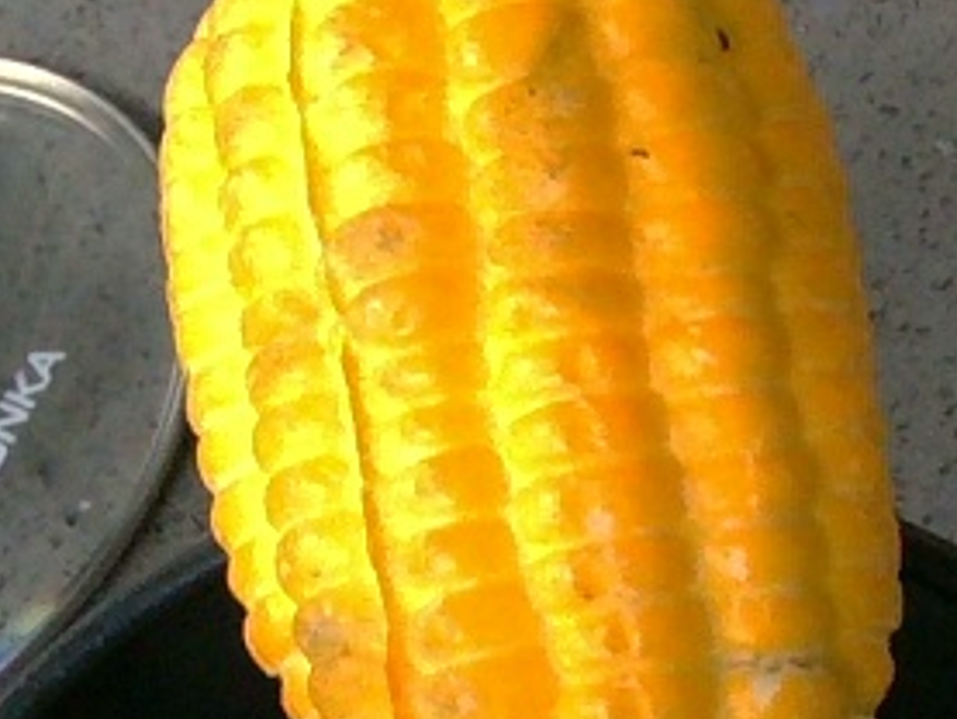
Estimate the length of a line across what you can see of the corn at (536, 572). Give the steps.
Physical size ≈ 3.9 cm
Endpoints: (251, 619), (892, 515)
Size in pixels = √((892 - 251)² + (619 - 515)²) = 649 px
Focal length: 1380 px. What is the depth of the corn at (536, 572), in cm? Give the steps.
Depth = focal length · physical size / size in pixels = 1380 · 3.9 / 649 = 8.3 cm
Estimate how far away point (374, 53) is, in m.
0.080
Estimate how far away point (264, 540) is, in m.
0.084
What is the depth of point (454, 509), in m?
0.076
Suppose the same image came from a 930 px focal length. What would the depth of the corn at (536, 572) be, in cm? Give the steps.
Depth = focal length · physical size / size in pixels = 930 · 3.9 / 649 = 5.6 cm
